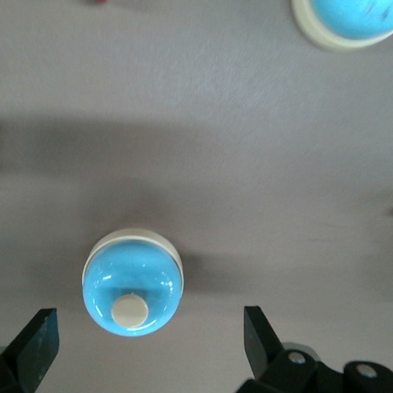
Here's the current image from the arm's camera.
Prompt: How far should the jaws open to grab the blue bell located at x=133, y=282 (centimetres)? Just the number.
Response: 6

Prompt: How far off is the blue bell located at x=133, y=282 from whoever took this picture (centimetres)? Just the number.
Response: 17

